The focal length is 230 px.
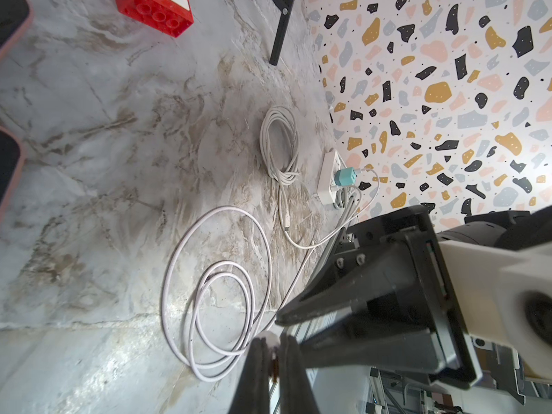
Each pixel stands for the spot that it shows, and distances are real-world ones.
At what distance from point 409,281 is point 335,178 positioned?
515 mm

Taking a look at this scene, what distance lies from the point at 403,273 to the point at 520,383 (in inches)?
33.06

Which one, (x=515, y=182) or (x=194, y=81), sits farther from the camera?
(x=515, y=182)

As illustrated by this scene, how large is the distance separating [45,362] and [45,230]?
79 mm

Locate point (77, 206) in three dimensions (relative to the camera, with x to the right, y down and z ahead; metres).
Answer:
(-0.148, 0.000, 0.174)

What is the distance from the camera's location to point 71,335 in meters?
0.159

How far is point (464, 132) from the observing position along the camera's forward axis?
738mm

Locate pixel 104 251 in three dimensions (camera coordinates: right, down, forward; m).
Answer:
(-0.136, 0.033, 0.184)

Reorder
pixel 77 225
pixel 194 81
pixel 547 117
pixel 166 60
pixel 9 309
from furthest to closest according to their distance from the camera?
pixel 547 117
pixel 194 81
pixel 166 60
pixel 77 225
pixel 9 309

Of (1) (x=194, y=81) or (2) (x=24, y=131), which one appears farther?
(1) (x=194, y=81)

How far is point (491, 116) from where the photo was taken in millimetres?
703

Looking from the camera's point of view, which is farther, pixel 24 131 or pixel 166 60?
pixel 166 60

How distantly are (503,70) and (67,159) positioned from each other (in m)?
0.967

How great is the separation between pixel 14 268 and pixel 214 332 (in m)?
0.181

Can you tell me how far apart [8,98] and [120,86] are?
79mm

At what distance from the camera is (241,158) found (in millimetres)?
349

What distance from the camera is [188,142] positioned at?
0.890 feet

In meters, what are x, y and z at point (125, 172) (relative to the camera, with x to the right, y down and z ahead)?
(-0.132, -0.028, 0.207)

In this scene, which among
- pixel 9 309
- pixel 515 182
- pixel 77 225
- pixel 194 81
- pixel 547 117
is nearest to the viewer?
pixel 9 309

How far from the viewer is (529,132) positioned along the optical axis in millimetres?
688

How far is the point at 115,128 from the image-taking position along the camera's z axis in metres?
0.205

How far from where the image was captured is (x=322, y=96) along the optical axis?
74.9 cm

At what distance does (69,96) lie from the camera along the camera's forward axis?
18.0 centimetres
